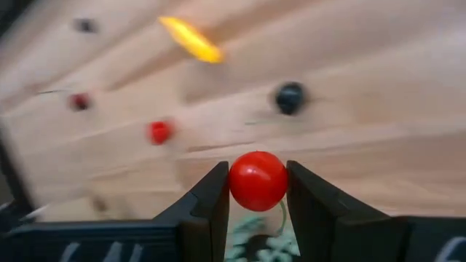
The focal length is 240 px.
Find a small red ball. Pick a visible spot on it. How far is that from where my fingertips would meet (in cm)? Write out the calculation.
Where the fingertips would meet: at (260, 171), depth ≈ 10.9 cm
Small red ball: at (258, 180), depth ≈ 9.1 cm
Ahead = object depth - fingertip depth = 9.1 - 10.9 = -1.8 cm
Right of the fingertips ≈ -0.2 cm
Down from the fingertips ≈ 0.1 cm
Distance = √(ahead² + right² + down²) = √((-1.8)² + (-0.2)² + 0.1²) = 1.8 cm
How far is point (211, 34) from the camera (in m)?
0.203
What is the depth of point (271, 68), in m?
0.187
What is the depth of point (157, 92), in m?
0.252
